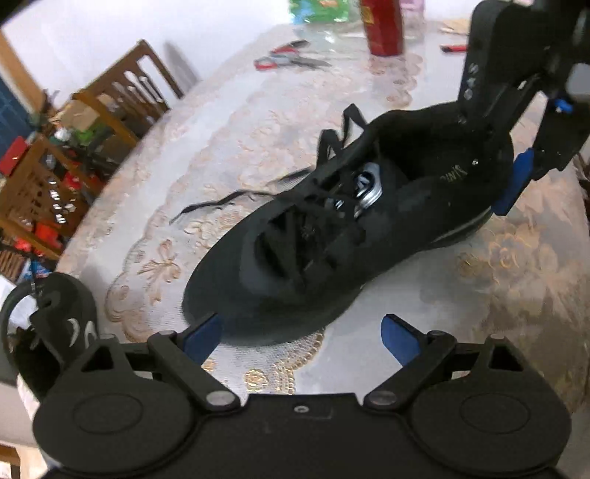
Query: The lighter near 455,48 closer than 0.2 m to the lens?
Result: No
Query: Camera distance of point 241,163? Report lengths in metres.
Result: Approximately 0.354 m
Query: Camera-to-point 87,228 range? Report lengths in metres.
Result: Approximately 0.411 m
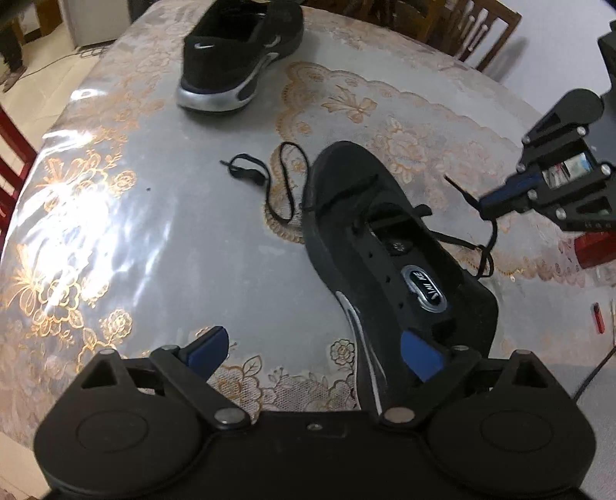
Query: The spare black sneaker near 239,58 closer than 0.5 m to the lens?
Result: Yes
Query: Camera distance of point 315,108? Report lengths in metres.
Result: Approximately 0.331 m
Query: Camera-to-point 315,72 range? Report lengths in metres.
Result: Approximately 0.354 m
